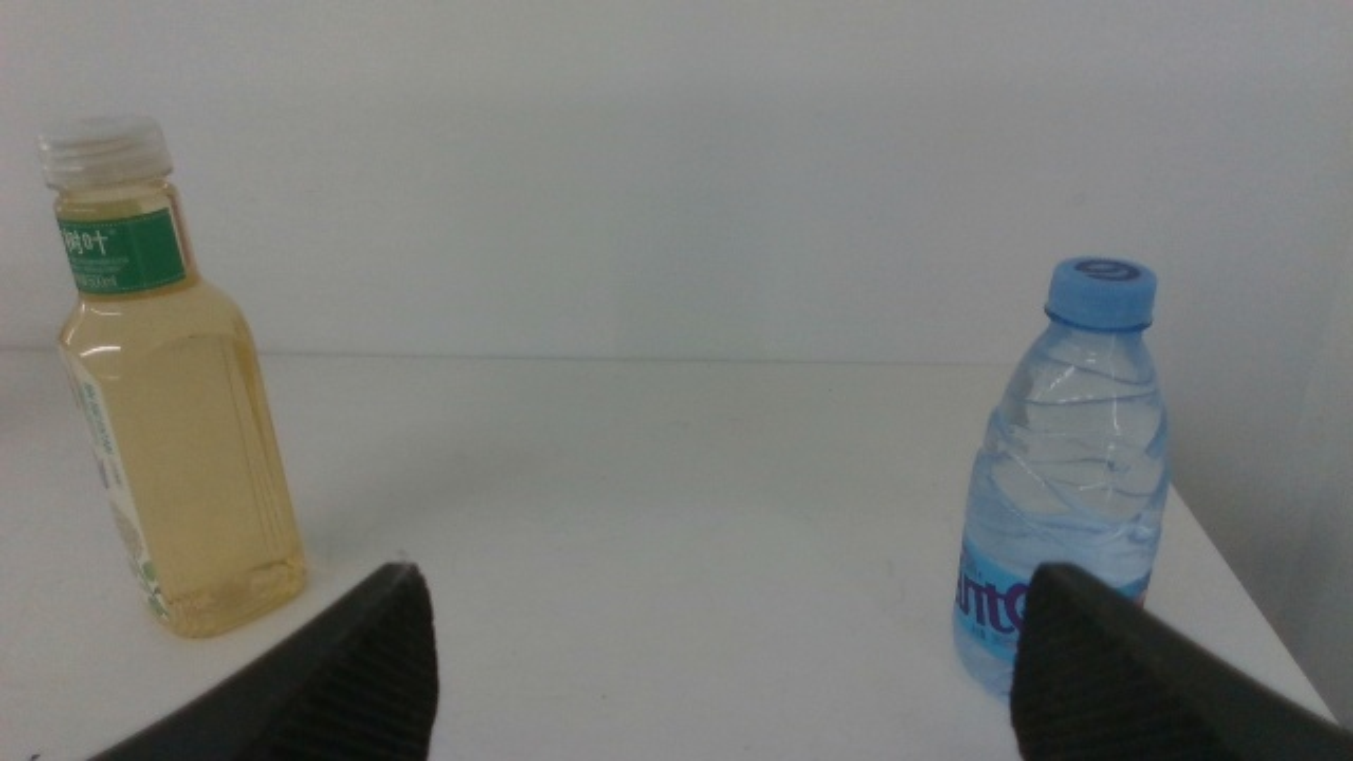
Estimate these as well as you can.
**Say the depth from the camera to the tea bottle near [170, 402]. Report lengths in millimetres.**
roughly 354mm

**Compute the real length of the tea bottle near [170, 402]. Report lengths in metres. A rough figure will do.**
roughly 0.21m

